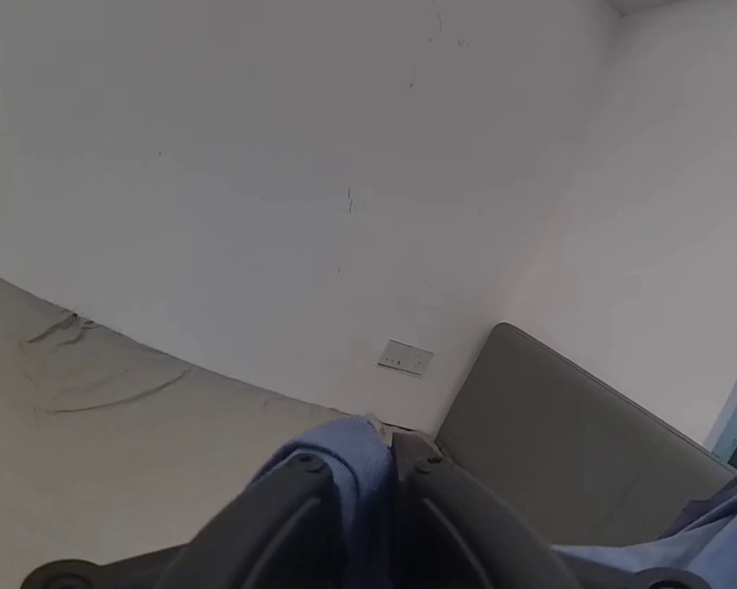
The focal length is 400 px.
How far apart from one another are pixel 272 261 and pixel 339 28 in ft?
2.330

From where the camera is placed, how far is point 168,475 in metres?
0.705

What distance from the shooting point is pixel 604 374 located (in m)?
0.944

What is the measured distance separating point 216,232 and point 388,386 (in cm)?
76.1

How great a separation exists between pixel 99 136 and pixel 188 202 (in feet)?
1.105

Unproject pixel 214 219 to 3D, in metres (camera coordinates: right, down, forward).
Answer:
(-0.434, -0.207, 1.051)

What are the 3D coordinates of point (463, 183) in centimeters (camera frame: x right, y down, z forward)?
(30.0, -35.0, 120.4)

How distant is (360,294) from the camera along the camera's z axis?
122.9cm

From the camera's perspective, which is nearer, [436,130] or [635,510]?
[635,510]

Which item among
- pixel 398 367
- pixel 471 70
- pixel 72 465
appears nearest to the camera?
pixel 72 465

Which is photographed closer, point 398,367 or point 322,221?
point 322,221

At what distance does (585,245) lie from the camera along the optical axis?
1.145 m

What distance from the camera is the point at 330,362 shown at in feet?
4.184

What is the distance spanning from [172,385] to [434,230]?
2.958 ft

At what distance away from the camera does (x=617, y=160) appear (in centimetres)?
109.7

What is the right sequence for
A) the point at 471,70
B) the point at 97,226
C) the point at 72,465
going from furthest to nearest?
1. the point at 471,70
2. the point at 97,226
3. the point at 72,465

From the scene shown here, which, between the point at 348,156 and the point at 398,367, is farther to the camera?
the point at 398,367

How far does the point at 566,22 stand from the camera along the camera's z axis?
112.3 cm

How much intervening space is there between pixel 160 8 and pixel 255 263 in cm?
81.0

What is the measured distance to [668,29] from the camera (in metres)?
0.938

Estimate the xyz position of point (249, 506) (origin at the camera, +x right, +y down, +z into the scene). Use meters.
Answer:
(-0.025, 0.044, 0.074)

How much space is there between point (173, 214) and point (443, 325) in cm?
92.2

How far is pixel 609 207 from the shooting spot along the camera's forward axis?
1.095 m
